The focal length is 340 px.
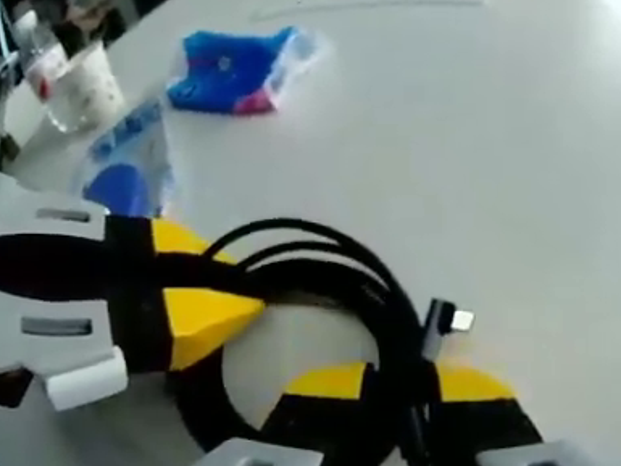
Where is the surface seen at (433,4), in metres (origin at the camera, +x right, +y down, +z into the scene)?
(0.120, -0.253, 0.296)

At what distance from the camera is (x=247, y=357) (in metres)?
0.14

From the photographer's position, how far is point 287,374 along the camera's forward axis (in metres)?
0.14

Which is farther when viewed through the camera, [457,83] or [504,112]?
[457,83]

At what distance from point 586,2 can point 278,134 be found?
17.26 inches

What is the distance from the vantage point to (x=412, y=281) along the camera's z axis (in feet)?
0.46

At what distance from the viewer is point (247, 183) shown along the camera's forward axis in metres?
0.20

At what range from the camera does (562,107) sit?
17.1 cm

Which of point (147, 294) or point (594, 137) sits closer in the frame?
point (147, 294)

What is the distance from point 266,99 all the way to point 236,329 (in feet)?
0.54

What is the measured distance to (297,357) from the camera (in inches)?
5.43

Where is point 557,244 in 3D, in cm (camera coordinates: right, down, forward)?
(11.2, 0.7, 12.8)

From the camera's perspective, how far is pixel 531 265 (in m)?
0.13

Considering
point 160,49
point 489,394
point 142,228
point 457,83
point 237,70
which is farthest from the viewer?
point 160,49

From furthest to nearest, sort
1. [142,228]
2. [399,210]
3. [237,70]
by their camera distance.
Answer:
[237,70] → [399,210] → [142,228]

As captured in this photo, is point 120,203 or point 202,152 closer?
point 120,203

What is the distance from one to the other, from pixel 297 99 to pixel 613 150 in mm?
222

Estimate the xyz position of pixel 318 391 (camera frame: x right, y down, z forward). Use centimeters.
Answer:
(0.0, 4.3, 8.7)

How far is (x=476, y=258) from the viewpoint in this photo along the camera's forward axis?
138 millimetres

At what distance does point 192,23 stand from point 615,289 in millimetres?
611

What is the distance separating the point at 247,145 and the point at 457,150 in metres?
0.14

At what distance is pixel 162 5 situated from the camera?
689mm

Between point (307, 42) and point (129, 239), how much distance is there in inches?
7.77
